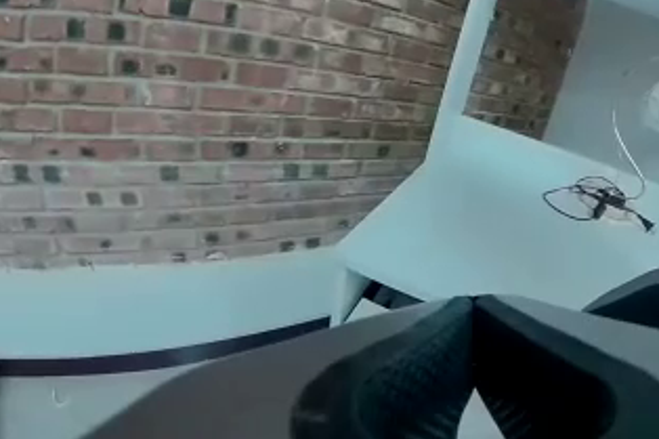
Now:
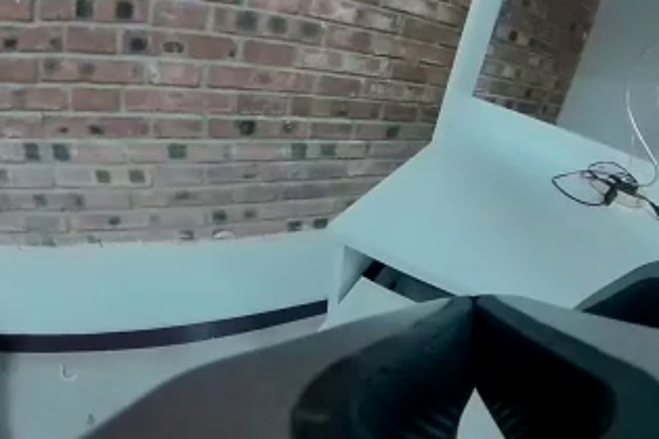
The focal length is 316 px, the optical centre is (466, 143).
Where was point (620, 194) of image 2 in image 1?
[608, 207]
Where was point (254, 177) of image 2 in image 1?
[247, 198]
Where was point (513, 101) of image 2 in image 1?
[500, 118]
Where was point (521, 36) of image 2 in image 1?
[508, 54]
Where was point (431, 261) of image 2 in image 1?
[426, 279]
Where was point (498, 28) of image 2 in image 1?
[486, 47]
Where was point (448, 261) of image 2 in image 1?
[443, 278]
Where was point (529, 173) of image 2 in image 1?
[520, 189]
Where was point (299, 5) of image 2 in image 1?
[291, 27]
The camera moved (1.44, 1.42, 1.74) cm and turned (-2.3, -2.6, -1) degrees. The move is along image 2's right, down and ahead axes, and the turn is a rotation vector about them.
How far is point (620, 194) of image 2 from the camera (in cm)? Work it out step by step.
In image 1: (608, 207)
Lens distortion: too large to triangulate
Depth ~ 69.6 cm
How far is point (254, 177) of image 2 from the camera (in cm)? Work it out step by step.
In image 1: (247, 198)
Lens distortion: too large to triangulate
Depth ~ 71.8 cm
